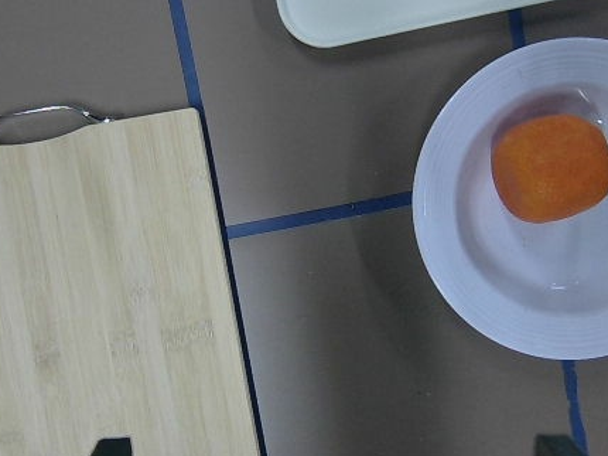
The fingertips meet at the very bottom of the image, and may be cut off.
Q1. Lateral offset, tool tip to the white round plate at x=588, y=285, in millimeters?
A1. right by 213 mm

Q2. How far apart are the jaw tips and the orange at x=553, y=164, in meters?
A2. 0.316 m

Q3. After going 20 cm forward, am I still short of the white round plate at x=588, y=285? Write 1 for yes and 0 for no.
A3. 1

